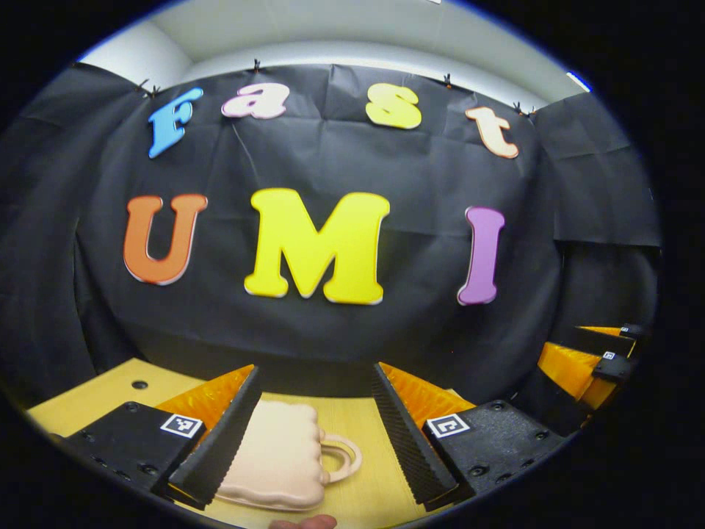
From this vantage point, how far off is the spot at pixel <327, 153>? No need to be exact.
The depth at the spot at pixel <327, 153> is 53 centimetres.
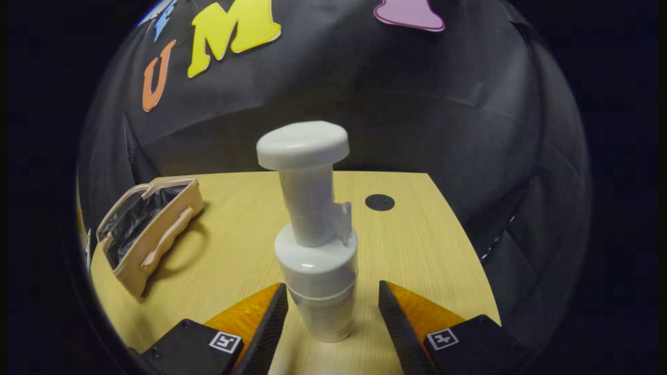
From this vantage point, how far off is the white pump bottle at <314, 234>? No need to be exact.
The depth at the white pump bottle at <314, 234> is 10 centimetres.
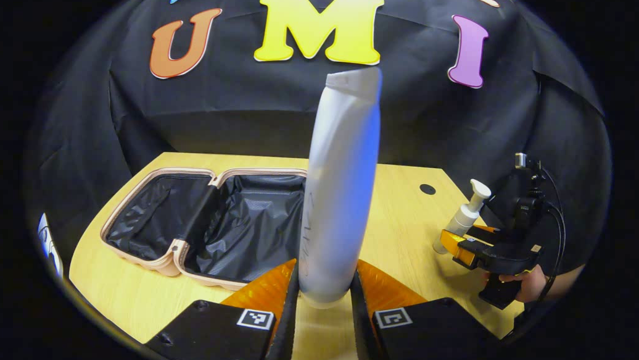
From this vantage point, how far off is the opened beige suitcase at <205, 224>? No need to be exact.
The depth at the opened beige suitcase at <205, 224> is 31 centimetres.
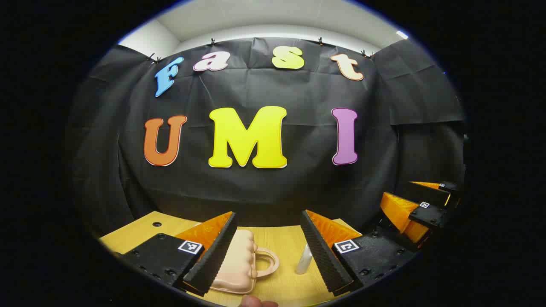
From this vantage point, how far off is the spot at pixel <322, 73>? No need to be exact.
The depth at the spot at pixel <322, 73> is 56 centimetres.
